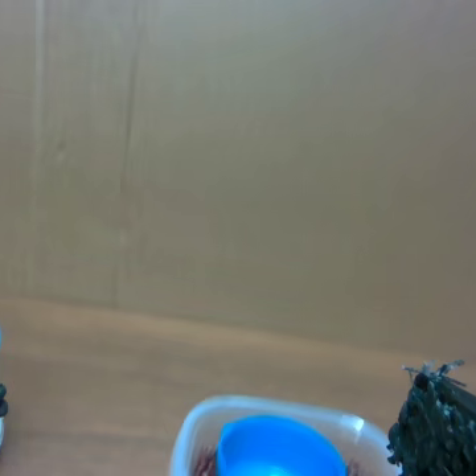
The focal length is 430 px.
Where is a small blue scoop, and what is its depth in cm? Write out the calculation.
Pixel: (267, 447)
Opposite edges: (218, 445), (332, 445)
Apparent size = 332 - 218 = 114 px
Actual size ~ 8.4 cm
Distance = focal length * actual size / apparent size = 430 * 8.4 / 114 = 31.7 cm
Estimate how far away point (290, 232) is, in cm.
60.1
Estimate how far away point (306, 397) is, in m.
0.49
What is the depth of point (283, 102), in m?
0.56
